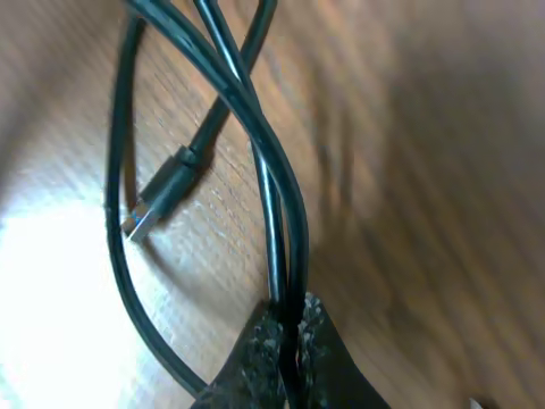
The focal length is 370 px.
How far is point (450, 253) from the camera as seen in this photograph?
0.144m

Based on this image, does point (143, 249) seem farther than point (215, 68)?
Yes

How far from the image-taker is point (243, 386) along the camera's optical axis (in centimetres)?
6.1

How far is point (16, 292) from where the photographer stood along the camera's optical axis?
12.5 cm

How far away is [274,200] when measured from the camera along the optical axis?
0.093 m

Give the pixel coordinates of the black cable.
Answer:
(268, 184)

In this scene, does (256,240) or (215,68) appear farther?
(256,240)

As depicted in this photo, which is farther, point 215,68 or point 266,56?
point 266,56

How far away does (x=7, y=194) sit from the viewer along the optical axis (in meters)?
0.125

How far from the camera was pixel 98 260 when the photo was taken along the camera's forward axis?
5.05 inches

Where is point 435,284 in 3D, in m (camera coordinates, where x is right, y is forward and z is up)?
(0.064, 0.143, -0.031)

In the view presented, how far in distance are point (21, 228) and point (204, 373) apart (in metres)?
0.081

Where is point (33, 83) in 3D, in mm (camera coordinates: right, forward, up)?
(-81, 125, 41)

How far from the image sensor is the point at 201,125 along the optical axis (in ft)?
0.430

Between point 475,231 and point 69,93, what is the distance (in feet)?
0.522

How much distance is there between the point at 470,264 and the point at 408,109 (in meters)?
0.066

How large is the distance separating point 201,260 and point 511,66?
0.144 meters

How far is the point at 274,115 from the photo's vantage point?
135 mm
